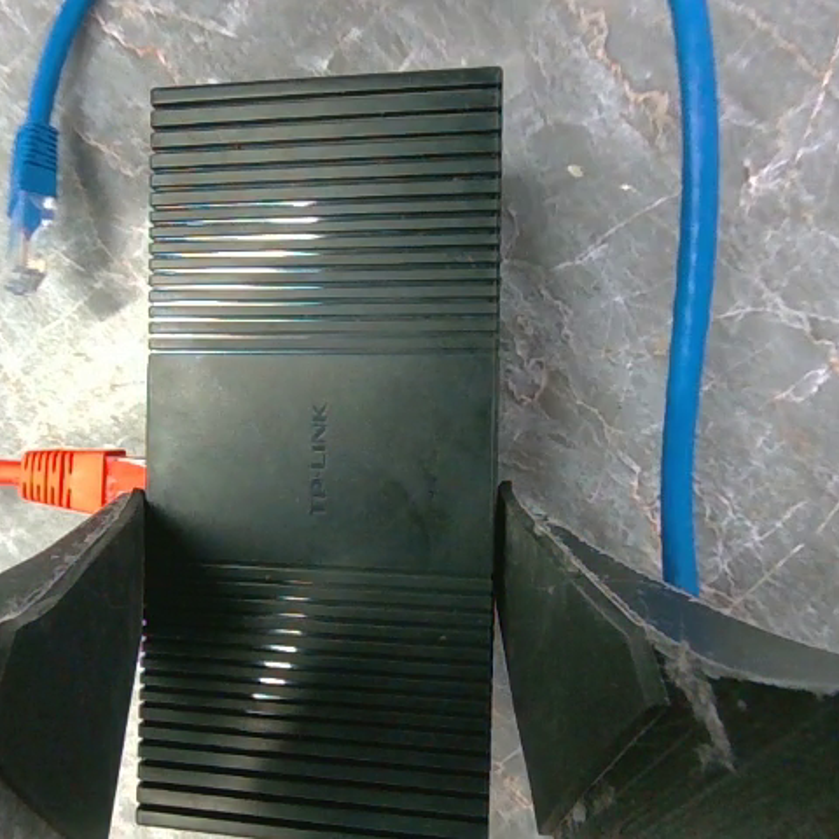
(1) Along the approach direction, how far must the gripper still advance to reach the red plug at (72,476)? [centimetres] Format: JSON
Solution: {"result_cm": 0.9}
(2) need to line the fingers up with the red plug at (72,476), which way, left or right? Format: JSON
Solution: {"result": "left"}
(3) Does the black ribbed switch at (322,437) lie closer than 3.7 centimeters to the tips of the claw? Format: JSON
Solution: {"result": true}
